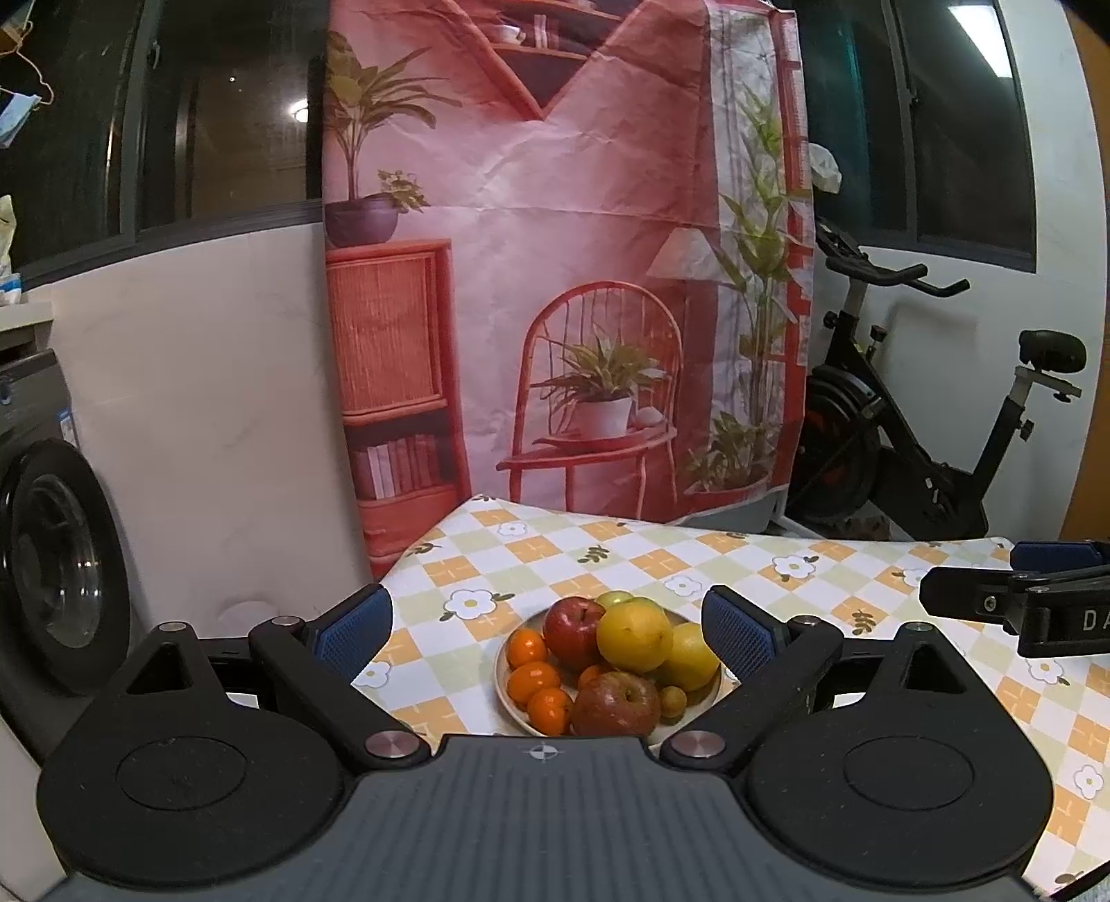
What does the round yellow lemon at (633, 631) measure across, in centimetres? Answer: About 5.7cm across.
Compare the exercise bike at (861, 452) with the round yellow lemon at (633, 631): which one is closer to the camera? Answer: The round yellow lemon, it seems.
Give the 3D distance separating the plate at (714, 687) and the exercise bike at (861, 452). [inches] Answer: About 49.8in apart.
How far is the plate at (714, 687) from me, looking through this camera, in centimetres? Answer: It's roughly 39.1cm from the lens.
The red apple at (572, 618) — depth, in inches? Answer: Its depth is about 16.8in.
